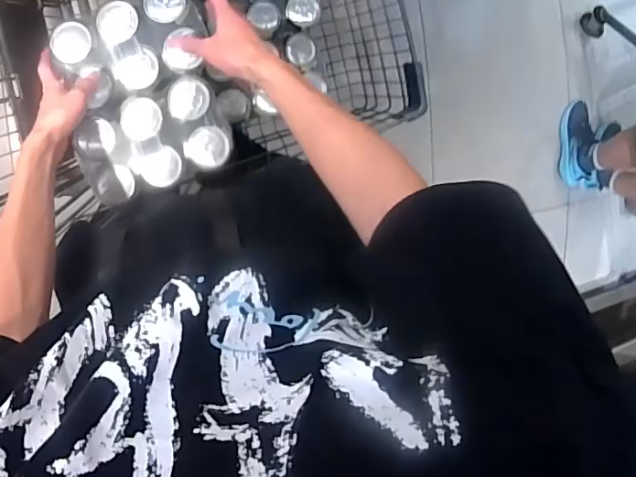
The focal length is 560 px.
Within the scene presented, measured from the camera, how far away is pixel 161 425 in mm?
298

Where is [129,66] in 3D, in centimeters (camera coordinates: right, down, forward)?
(-22.8, -21.4, 64.5)

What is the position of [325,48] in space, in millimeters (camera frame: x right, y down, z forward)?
(27, -340, 994)

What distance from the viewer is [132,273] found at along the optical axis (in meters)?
0.505

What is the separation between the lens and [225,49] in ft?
1.918

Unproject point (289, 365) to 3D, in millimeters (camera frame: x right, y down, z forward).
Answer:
(-15, 80, 357)

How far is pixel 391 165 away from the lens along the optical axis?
1.502 feet

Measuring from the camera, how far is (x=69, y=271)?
0.521 metres

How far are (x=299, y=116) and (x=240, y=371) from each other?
25.0 cm

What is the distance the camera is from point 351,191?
469 millimetres

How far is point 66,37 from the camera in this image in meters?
0.615

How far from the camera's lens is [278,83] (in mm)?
536

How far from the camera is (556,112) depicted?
1.669 m
